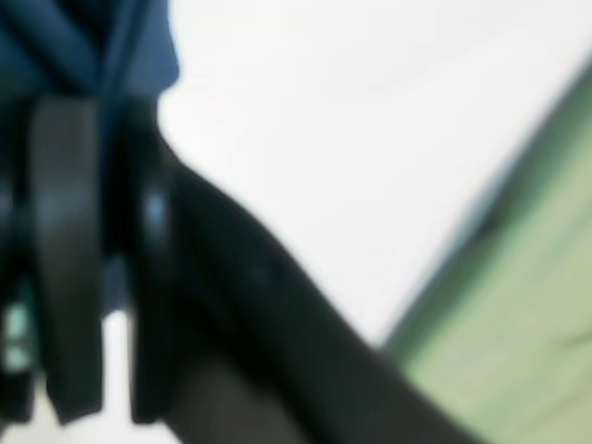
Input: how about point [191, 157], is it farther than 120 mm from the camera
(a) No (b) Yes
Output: b
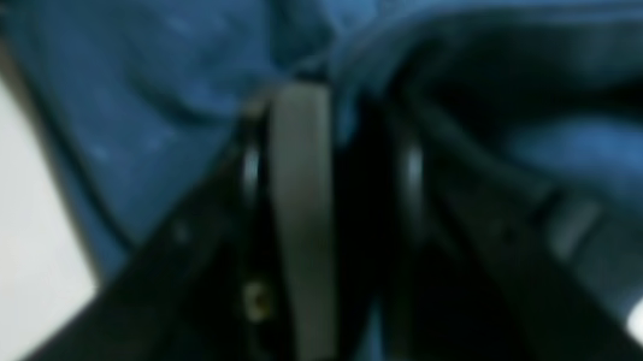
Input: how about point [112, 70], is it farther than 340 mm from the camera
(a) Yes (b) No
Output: b
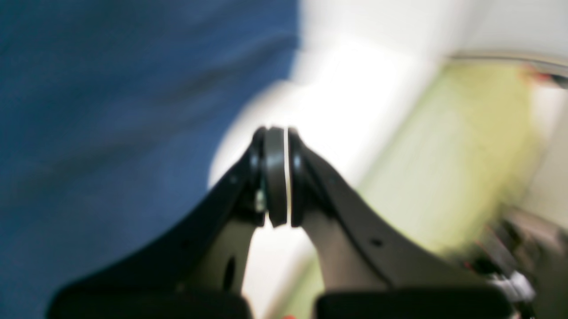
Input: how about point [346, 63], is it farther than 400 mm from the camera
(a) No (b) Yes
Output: a
